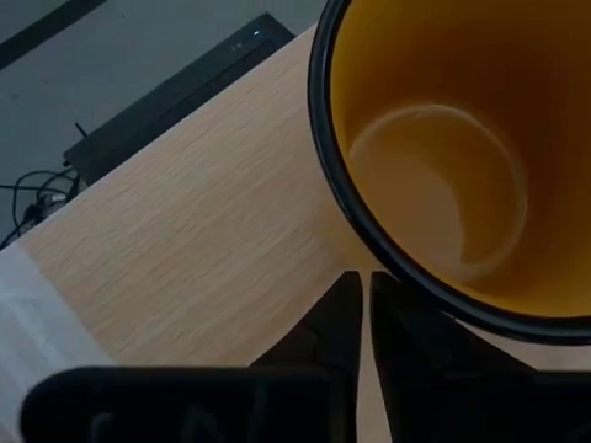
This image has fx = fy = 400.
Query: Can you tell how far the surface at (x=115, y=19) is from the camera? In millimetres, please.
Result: Its depth is about 1261 millimetres.
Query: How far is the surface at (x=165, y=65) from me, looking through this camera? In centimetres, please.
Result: 122.9 centimetres from the camera.
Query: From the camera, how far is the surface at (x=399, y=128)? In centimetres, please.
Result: Somewhere near 16.2 centimetres.
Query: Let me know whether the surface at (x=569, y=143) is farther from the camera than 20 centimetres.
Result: no
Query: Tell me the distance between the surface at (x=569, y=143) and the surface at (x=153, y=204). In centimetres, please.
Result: That's roughly 17.0 centimetres.
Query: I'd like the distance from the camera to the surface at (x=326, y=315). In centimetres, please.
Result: I'd say 7.7 centimetres.
